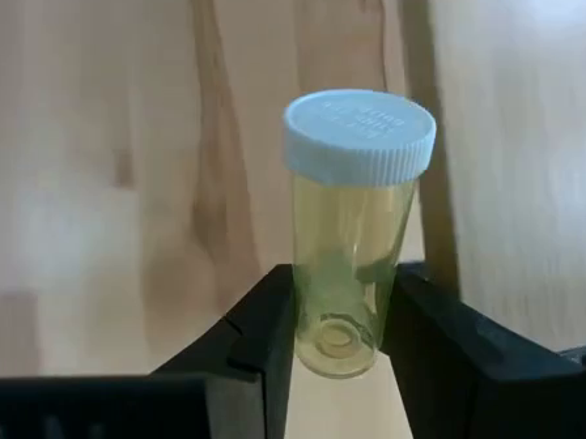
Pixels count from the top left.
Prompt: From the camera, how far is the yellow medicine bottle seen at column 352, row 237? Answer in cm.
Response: Around 7.8 cm.

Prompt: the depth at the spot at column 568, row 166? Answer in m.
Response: 0.101 m.

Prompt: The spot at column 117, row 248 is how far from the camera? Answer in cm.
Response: I'd say 20.5 cm.

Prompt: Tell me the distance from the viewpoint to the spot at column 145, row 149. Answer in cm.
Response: Estimated at 21.0 cm.

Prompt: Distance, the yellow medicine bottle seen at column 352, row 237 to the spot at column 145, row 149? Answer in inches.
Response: Best guess: 6.3 in.

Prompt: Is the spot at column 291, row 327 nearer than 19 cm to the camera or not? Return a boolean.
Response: True

